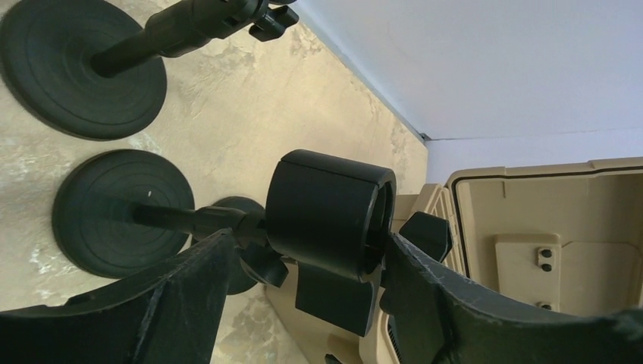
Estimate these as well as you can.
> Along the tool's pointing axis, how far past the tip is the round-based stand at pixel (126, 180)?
The round-based stand at pixel (126, 180) is 99mm ahead.
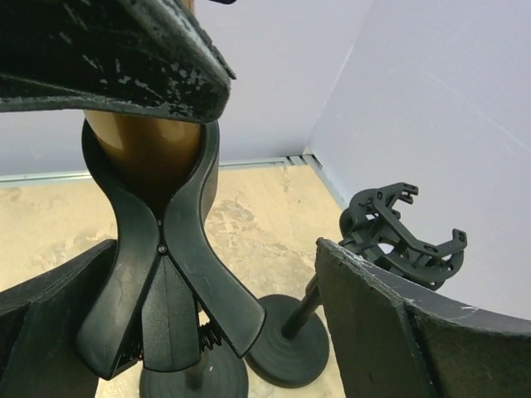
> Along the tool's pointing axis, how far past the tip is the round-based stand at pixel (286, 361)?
The round-based stand at pixel (286, 361) is 64mm ahead.
